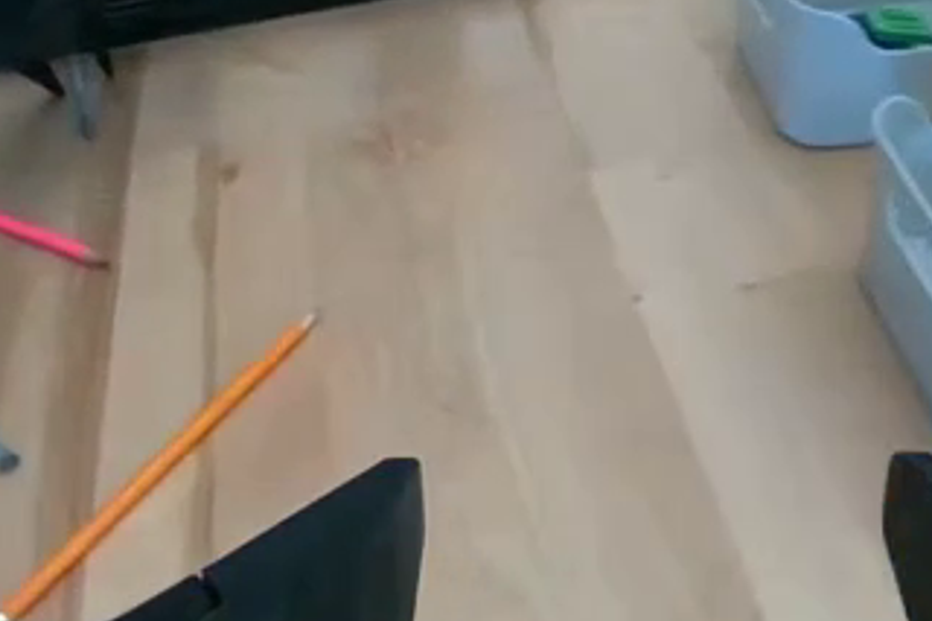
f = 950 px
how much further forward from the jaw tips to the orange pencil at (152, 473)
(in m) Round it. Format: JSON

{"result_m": 0.23}

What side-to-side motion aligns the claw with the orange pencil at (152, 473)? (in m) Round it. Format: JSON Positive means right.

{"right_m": -0.17}

